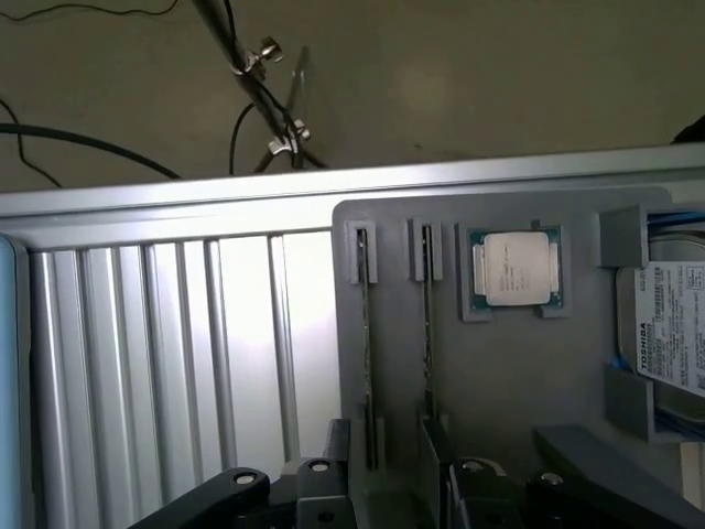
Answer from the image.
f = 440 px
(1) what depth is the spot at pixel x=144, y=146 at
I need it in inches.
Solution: 43.4 in or so.
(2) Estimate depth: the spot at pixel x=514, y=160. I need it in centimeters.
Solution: Around 26.9 cm.
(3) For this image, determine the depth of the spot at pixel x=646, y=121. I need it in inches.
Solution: It's roughly 44.5 in from the lens.
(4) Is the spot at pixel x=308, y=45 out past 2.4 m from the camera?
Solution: no
